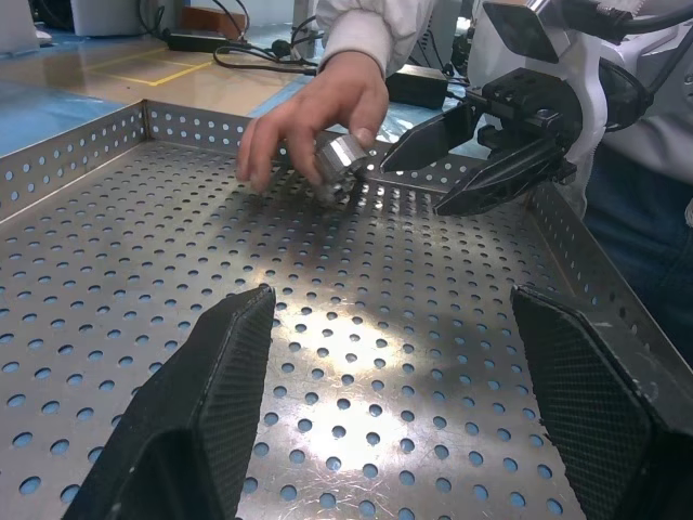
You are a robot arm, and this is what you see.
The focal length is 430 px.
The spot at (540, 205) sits 385 millimetres from the camera.
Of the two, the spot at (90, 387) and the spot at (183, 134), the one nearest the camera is the spot at (90, 387).
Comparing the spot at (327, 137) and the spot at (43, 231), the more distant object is the spot at (327, 137).
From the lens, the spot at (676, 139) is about 384 millimetres away.
